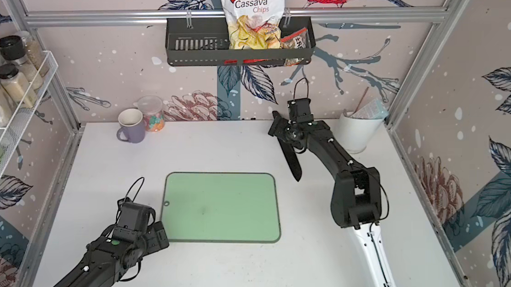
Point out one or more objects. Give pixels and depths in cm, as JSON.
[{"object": "spice jar black lid", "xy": [12, 80], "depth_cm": 76.8}, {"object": "purple ceramic mug", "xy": [131, 120], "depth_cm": 113.6}, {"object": "small dark snack packet", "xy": [299, 39], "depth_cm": 87.0}, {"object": "clear jar of colourful candies", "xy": [151, 109], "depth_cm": 115.1}]
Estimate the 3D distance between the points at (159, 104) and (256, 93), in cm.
35.2
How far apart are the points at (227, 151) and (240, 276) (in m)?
0.419
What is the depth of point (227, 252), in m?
0.912
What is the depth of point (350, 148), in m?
1.101
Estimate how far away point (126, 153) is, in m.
1.148
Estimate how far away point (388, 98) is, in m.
1.227
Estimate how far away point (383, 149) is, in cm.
114.8
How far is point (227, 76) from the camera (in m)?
1.150
